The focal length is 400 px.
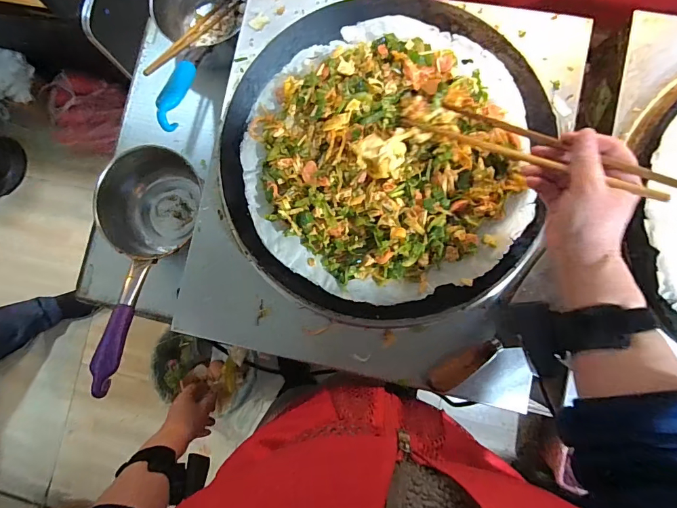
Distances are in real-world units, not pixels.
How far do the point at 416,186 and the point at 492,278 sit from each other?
13.7cm

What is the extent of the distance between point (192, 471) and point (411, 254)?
0.386 m

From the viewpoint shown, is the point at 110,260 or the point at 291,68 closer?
the point at 291,68

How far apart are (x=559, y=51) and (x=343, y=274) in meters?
0.383

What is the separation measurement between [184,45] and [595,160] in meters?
0.546

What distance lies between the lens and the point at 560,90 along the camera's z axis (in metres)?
0.525

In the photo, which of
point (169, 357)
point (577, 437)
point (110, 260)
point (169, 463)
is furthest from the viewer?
point (169, 357)

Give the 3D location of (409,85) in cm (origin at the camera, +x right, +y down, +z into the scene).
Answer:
(7.9, -19.4, 47.4)

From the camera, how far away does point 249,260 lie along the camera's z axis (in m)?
0.503

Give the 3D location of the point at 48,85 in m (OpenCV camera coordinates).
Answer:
(-0.918, -0.533, 1.180)

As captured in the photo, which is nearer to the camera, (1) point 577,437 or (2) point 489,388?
(1) point 577,437

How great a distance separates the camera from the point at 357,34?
497mm

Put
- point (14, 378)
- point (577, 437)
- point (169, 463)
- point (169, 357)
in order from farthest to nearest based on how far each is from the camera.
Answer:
point (14, 378), point (169, 357), point (169, 463), point (577, 437)

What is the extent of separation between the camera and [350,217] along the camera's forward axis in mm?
466

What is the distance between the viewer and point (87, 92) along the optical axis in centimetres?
123.6

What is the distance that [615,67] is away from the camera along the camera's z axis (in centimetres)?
53.3

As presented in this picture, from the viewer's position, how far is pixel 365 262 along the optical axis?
18.21 inches

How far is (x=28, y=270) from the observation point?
1343mm

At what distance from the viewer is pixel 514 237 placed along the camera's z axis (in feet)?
1.564

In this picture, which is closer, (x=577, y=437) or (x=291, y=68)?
(x=577, y=437)

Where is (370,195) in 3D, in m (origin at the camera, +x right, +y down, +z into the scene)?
(0.033, -0.066, 0.463)

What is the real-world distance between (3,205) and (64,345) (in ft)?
1.851

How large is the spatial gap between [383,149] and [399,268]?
0.439 ft
